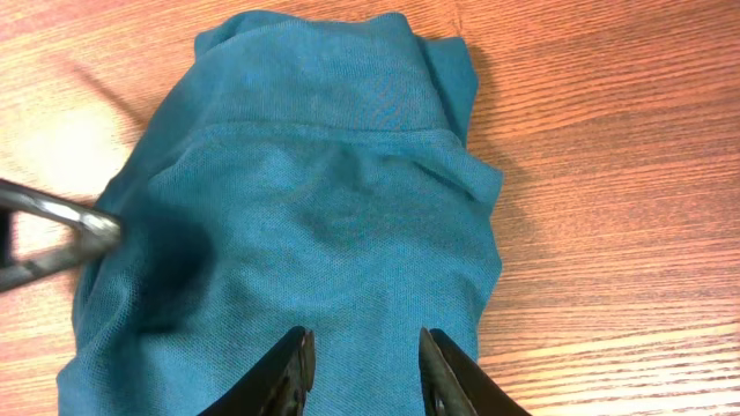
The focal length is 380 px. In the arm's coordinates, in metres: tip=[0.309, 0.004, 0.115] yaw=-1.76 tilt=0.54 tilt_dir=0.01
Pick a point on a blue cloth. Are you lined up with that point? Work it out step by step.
Blue cloth: pixel (302, 194)
Where the gripper would land: (390, 292)
Gap right in the picture ~ -0.049 m
Gap up in the picture ~ 0.053 m
Picture right, in the arm's axes = (cos(yaw), sin(yaw)) = (cos(-1.76), sin(-1.76)) = (-0.188, -0.982)
Picture up, in the arm's axes = (-sin(yaw), cos(yaw)) = (0.982, -0.188)
Move = gap right * picture right + gap up * picture up = -0.049 * (-0.188, -0.982) + 0.053 * (0.982, -0.188) = (0.061, 0.038) m
Goal = tip + move = (0.309, 0.004) + (0.061, 0.038) = (0.370, 0.042) m
Distance to move = sqrt(0.061**2 + 0.038**2) = 0.072 m
Lined up (within 0.02 m)? 0.072 >= 0.02, so no
